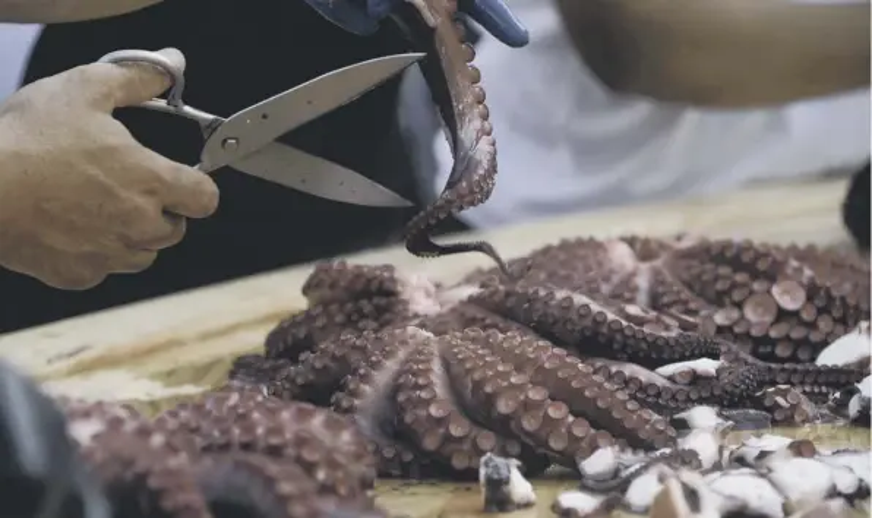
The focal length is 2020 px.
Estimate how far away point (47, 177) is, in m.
1.098
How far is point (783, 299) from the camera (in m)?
1.373
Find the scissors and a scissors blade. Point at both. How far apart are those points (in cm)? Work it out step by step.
Scissors: at (278, 120), depth ≈ 118.5 cm
Scissors blade: at (297, 109), depth ≈ 119.2 cm
Gap in the image plane ≈ 1.3 cm
Depth gap = 119.2 − 118.5 = 0.7 cm
Distance = √(gap in the image plane² + depth gap²) = √(1.3² + 0.7²) = 1.5 cm
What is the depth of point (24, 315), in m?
1.240
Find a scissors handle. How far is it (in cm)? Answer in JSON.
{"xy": [154, 62], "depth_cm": 114.2}
